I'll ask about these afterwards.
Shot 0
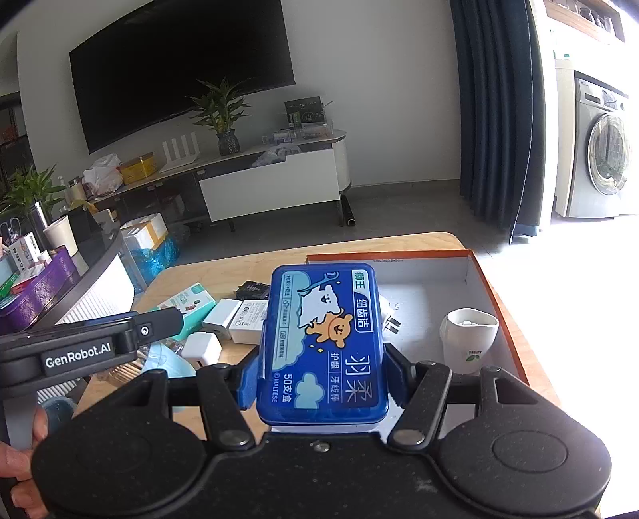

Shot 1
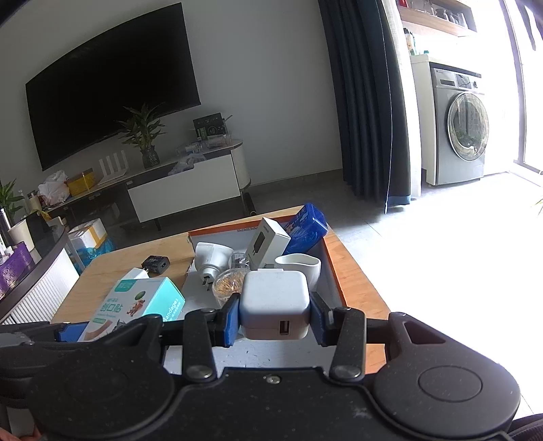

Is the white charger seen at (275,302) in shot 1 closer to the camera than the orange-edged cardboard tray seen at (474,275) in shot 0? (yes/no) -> Yes.
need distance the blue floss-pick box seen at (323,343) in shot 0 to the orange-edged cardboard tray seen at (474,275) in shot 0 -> Approximately 29.1 centimeters.
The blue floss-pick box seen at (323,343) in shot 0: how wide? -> Approximately 5.0 centimeters.
